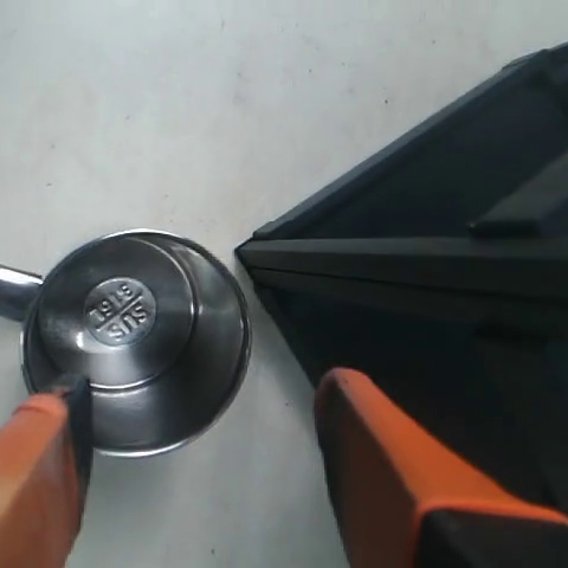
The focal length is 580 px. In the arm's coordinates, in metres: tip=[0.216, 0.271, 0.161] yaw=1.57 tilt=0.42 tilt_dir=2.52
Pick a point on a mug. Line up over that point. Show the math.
Mug: at (136, 337)
Where the gripper would land: (123, 317)
Offset right in the image ≈ 0.007 m
Offset up in the image ≈ -0.010 m
Image right, in the arm's axes = (cos(yaw), sin(yaw)) = (cos(1.57), sin(1.57)) = (0.001, 1.000)
Image up, in the arm's axes = (-sin(yaw), cos(yaw)) = (-1.000, 0.001)
Move = offset right · image right + offset up · image up = 0.007 · (0.001, 1.000) + (-0.010) · (-1.000, 0.001) = (0.010, 0.007) m
Goal = tip + move = (0.216, 0.271) + (0.010, 0.007) = (0.226, 0.278) m
Distance to move = √(0.010² + 0.007²) = 0.012 m
Lined up before the move (within 0.02 m)? 0.012 < 0.02, so yes
